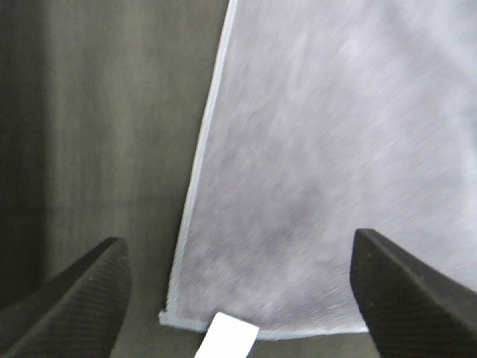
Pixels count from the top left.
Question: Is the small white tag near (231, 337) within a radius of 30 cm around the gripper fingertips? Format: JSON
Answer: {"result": true}

